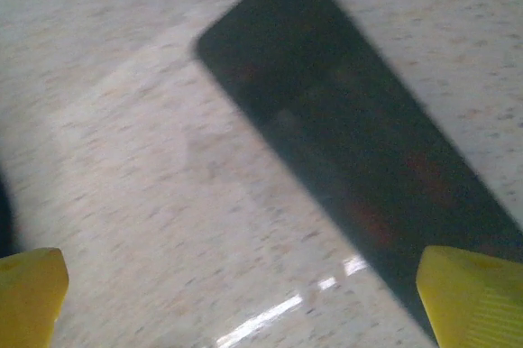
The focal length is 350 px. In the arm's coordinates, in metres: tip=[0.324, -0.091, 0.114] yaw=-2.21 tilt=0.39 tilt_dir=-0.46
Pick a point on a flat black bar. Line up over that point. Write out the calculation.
Flat black bar: pixel (361, 176)
Spot straight below the gripper: (253, 184)
Gap right in the picture ≈ 0.051 m
Gap up in the picture ≈ 0.010 m
Picture right, in the arm's axes = (cos(yaw), sin(yaw)) = (cos(-2.21), sin(-2.21)) = (-0.597, -0.803)
Picture up, in the arm's axes = (-sin(yaw), cos(yaw)) = (0.803, -0.597)
Move = gap right × picture right + gap up × picture up = 0.051 × (-0.597, -0.803) + 0.010 × (0.803, -0.597) = (-0.022, -0.047) m
Goal = tip + move = (0.324, -0.091) + (-0.022, -0.047) = (0.302, -0.138) m
Length of the move = √((-0.022)² + (-0.047)²) = 0.052 m
Already lined up (within 0.02 m)? 0.052 ≥ 0.02, so no
